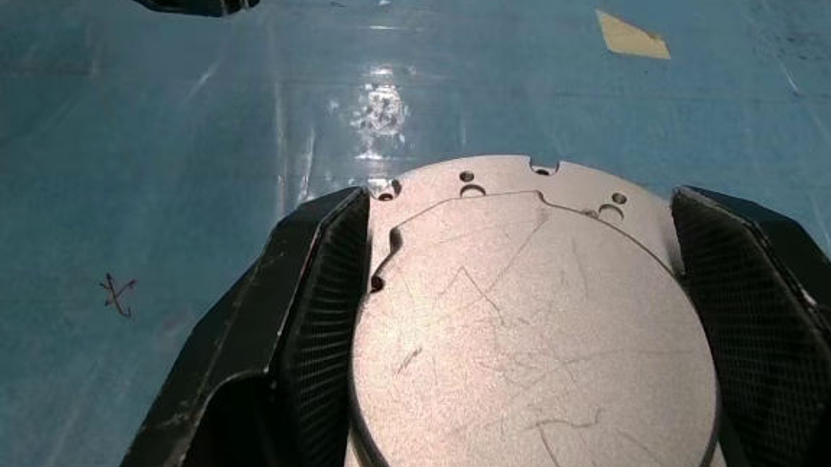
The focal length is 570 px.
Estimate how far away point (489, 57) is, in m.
0.207
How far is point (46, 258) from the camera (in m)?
0.140
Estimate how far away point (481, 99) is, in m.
0.191
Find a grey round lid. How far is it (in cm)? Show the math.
Pixel: (531, 353)
Endpoints: (354, 345), (707, 345)
Size in the image = 707 - 354 = 353 px
Real size ~ 4.9 cm
Distance = focal length * real size / size in the image = 570 * 4.9 / 353 = 7.9 cm
